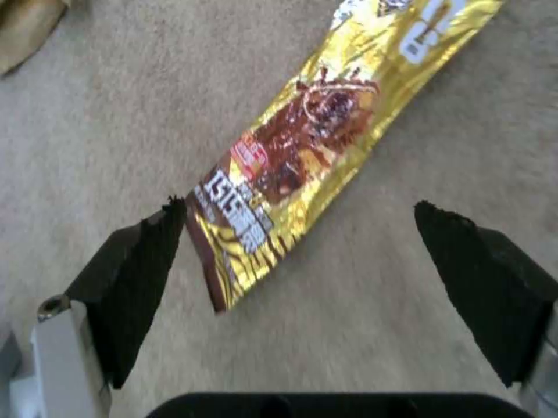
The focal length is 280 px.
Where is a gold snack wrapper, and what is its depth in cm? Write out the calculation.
Position in the image: (266, 192)
Endpoints: (283, 89), (364, 159)
Size in pixels = √((364 - 283)² + (159 - 89)²) = 107 px
Actual size ≈ 6.9 cm
Distance = focal length × actual size / size in pixels = 280 × 6.9 / 107 = 18.1 cm
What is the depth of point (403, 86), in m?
0.152
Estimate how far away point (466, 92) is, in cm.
15.9
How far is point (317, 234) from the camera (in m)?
0.187
